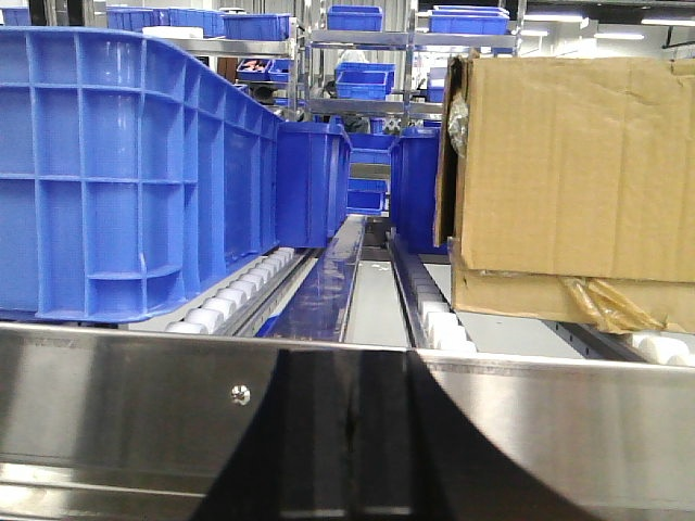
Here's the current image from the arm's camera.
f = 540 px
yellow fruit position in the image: not in this picture
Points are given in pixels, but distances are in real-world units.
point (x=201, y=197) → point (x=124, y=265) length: 98 mm
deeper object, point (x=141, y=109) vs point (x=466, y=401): point (x=141, y=109)
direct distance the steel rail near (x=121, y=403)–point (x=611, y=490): 227 mm
